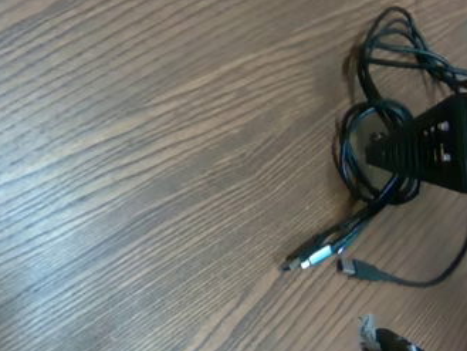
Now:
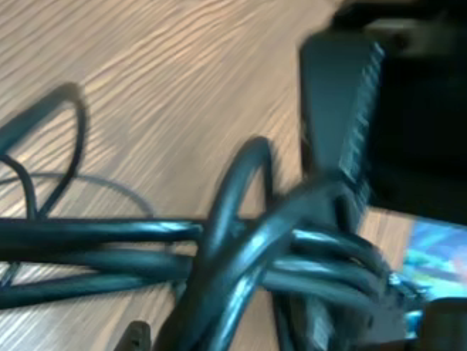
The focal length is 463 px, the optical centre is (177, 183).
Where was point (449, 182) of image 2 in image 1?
moved
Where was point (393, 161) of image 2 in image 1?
moved
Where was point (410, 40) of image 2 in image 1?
moved
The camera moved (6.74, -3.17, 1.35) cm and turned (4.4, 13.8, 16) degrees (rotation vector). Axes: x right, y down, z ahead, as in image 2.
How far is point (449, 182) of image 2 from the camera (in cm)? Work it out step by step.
Match in image 1: it moved, so can't triangulate
Estimated depth ≈ 14.0 cm
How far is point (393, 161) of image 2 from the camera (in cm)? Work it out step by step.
Match in image 1: it moved, so can't triangulate
Estimated depth ≈ 14.4 cm
